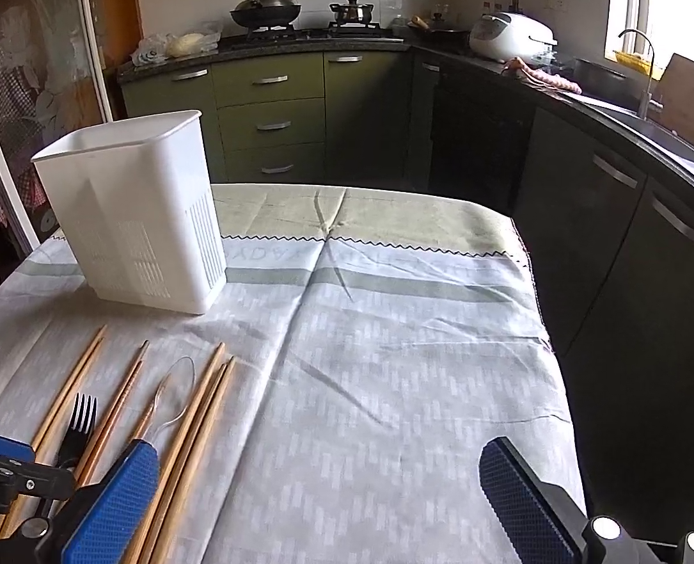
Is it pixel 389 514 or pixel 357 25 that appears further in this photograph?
pixel 357 25

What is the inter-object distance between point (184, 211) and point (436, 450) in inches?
9.04

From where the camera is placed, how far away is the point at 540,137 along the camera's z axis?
890 millimetres

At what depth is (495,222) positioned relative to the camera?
1.437ft

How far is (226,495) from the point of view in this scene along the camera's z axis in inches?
7.75

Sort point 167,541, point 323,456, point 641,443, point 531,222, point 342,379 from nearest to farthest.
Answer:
point 167,541 → point 323,456 → point 342,379 → point 641,443 → point 531,222

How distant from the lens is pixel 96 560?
2.25 inches

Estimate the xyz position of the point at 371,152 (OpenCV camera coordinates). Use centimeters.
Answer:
(12.7, -62.8, 184.2)

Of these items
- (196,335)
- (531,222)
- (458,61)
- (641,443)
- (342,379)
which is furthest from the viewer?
(458,61)

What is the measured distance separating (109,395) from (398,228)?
0.319 m

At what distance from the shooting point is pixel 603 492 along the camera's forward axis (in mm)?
706

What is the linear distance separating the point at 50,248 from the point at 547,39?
5.363 ft

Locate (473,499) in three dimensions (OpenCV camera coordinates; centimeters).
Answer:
(7.8, 12.4, 19.8)

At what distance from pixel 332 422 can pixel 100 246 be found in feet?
0.759

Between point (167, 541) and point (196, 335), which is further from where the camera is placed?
point (196, 335)

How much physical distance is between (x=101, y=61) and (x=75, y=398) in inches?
62.46

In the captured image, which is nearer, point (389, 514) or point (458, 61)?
point (389, 514)

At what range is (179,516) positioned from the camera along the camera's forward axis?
0.184m

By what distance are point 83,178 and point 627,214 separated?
865 mm

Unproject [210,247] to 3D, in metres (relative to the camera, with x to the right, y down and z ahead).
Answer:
(-0.108, -0.029, 0.300)

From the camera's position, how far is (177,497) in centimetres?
19.0

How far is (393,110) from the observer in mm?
1707

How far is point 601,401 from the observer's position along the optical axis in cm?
75.5
